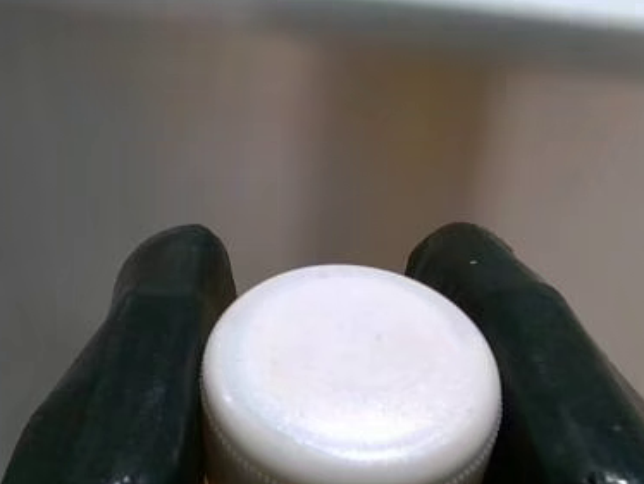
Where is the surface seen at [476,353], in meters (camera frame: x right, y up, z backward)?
(0.015, -0.011, -0.068)

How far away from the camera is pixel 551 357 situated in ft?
0.221

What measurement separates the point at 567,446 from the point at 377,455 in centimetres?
1.6

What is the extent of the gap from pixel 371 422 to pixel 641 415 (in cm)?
2.4

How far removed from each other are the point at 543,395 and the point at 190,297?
3.6cm

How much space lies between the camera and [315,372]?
0.064 meters

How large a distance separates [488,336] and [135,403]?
3.6cm

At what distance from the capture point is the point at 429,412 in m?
0.062

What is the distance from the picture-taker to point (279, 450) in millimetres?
60

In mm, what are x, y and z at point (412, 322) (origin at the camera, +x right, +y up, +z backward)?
(9, -8, -70)

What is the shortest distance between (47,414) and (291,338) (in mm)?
23

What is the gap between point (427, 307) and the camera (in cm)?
7.2

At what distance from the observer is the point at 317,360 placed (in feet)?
0.215

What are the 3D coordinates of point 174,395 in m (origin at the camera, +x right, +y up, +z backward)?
(-0.013, -0.014, -0.063)

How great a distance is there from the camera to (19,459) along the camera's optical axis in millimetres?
59

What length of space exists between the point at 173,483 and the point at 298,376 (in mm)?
14

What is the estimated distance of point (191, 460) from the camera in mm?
61

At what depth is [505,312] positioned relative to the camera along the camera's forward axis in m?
0.074
